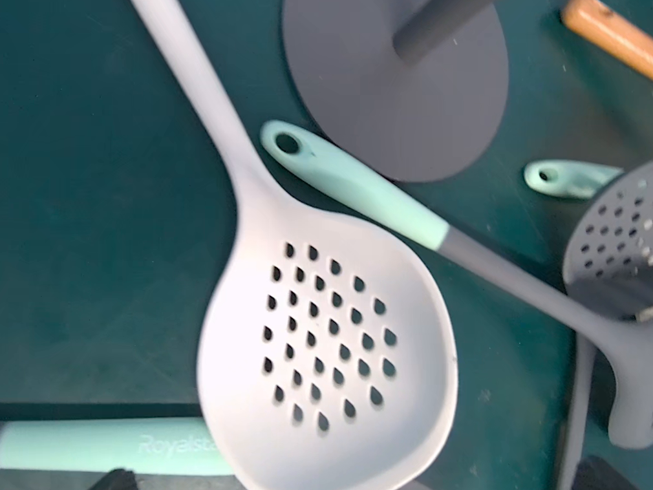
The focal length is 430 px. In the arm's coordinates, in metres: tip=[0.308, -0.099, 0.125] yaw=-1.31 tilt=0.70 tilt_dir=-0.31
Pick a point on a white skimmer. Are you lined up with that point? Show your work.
White skimmer: at (322, 377)
Where the gripper would land if lowered vertically: (254, 371)
Offset right in the image ≈ 0.025 m
Offset up in the image ≈ -0.002 m
Image right, in the arm's axes = (cos(yaw), sin(yaw)) = (cos(-1.31), sin(-1.31)) = (0.258, -0.966)
Image up, in the arm's axes = (-sin(yaw), cos(yaw)) = (0.966, 0.258)
Move = offset right * image right + offset up * image up = 0.025 * (0.258, -0.966) + (-0.002) * (0.966, 0.258) = (0.005, -0.025) m
New position = tip + move = (0.308, -0.099) + (0.005, -0.025) = (0.313, -0.124) m
Length of the move = sqrt(0.005^2 + (-0.025)^2) = 0.025 m
Lined up (within 0.02 m)? 0.025 >= 0.02, so no
